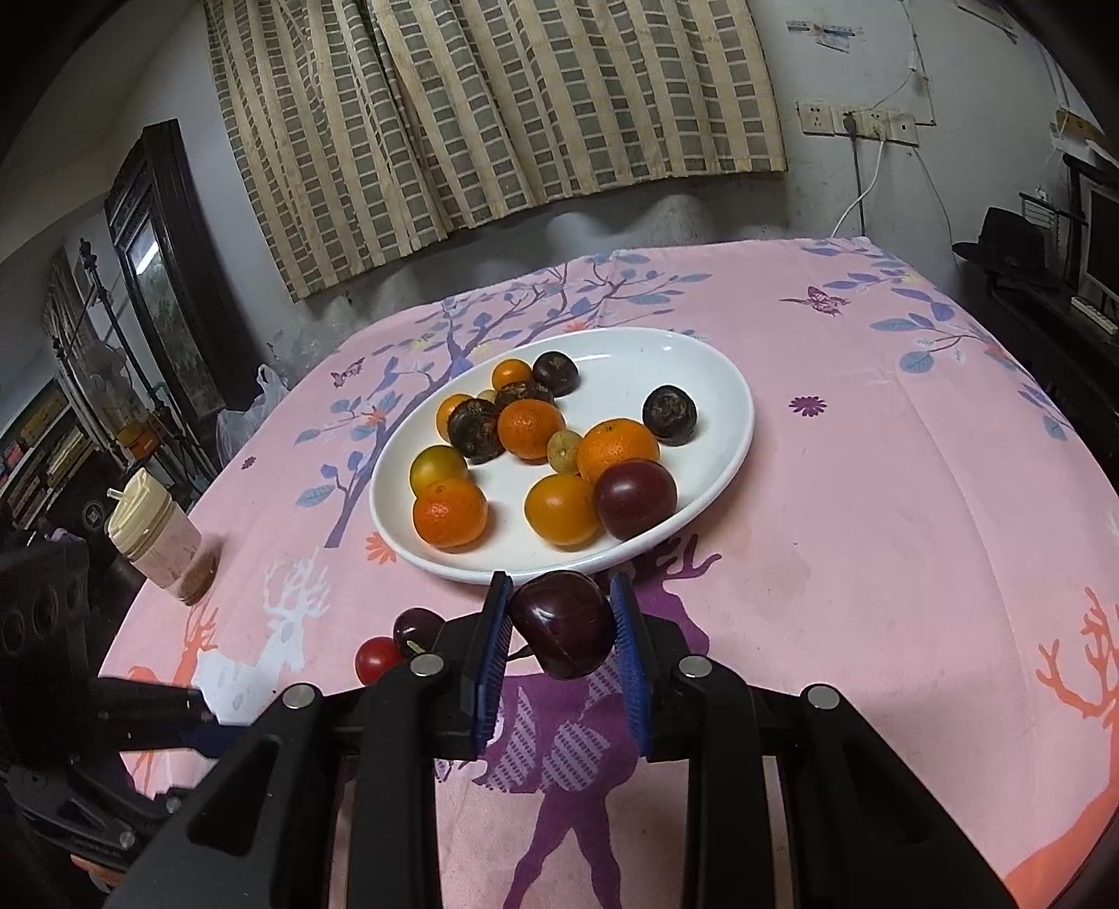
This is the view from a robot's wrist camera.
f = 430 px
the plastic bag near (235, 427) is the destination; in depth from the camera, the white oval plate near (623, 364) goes farther
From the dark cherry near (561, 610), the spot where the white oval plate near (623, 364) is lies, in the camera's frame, 5.0 centimetres right, 12.5 centimetres up and 23.7 centimetres forward.
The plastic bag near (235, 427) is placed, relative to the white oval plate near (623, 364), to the left in this shot.
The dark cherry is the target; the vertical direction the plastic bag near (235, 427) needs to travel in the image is down.
